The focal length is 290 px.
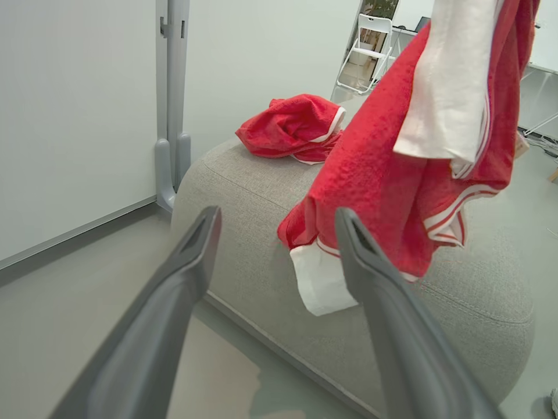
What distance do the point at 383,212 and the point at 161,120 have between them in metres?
0.610

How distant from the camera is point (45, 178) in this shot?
50.3 centimetres

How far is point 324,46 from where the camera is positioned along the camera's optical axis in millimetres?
1160

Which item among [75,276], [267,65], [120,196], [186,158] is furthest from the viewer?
[267,65]

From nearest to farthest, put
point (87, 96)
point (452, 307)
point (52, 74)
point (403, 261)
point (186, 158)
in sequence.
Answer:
point (403, 261) < point (452, 307) < point (52, 74) < point (87, 96) < point (186, 158)

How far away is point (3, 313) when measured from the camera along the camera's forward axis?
49.9 cm

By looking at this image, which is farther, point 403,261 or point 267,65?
point 267,65

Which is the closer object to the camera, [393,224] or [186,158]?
[393,224]

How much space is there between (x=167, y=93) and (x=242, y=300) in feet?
1.657

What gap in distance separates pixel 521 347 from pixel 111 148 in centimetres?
74.8

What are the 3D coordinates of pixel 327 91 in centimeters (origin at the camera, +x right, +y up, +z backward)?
(24.6, 59.4, -140.7)

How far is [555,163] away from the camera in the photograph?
292.5 centimetres

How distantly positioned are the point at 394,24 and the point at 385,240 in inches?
175.55

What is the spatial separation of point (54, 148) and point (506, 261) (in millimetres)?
751

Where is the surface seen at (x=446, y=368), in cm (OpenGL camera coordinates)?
(3.3, -3.1, -5.6)

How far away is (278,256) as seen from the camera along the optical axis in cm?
39.5

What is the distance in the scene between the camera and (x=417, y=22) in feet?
11.313

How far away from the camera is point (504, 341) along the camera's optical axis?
31.7cm

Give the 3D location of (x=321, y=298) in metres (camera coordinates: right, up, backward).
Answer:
(0.046, -0.095, -0.307)

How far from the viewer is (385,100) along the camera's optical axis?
0.704 feet

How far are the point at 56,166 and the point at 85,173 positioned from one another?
6.1 cm

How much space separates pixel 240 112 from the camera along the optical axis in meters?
0.911

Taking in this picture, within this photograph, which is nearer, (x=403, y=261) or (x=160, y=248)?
(x=403, y=261)
